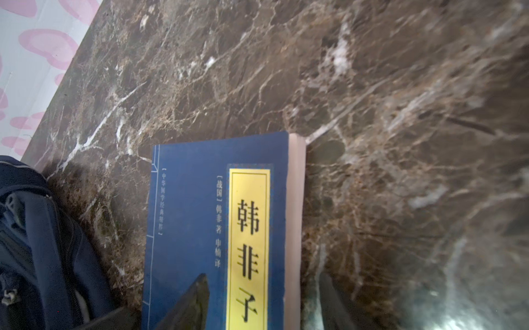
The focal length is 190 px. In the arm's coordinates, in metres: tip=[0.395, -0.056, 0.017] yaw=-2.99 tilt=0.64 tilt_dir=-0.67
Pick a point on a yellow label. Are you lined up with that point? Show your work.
Yellow label: pixel (248, 212)
Going straight down, the gripper lands at: (261, 269)
Gap right in the image ≈ -0.009 m
Gap up in the image ≈ 0.026 m
Image right, in the arm's axes = (cos(yaw), sin(yaw)) = (cos(-2.99), sin(-2.99)) = (-0.989, -0.151)
Image up, in the arm's axes = (-sin(yaw), cos(yaw)) = (0.151, -0.989)
Move = gap right * image right + gap up * image up = -0.009 * (-0.989, -0.151) + 0.026 * (0.151, -0.989) = (0.013, -0.024) m
Target = tip + move = (0.395, -0.056) + (0.013, -0.024) = (0.408, -0.080) m
Length of the move = sqrt(0.013^2 + (-0.024)^2) = 0.027 m
Lined up (within 0.02 m)? 0.027 >= 0.02, so no
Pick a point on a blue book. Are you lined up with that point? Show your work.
Blue book: pixel (226, 191)
Going straight down, the gripper lands at: (261, 269)
Gap right in the image ≈ -0.025 m
Gap up in the image ≈ 0.035 m
Image right, in the arm's axes = (cos(yaw), sin(yaw)) = (cos(-2.99), sin(-2.99)) = (-0.989, -0.151)
Image up, in the arm's axes = (-sin(yaw), cos(yaw)) = (0.151, -0.989)
Move = gap right * image right + gap up * image up = -0.025 * (-0.989, -0.151) + 0.035 * (0.151, -0.989) = (0.030, -0.031) m
Target = tip + move = (0.395, -0.056) + (0.030, -0.031) = (0.425, -0.087) m
Length of the move = sqrt(0.030^2 + (-0.031)^2) = 0.043 m
Lined up (within 0.02 m)? 0.043 >= 0.02, so no
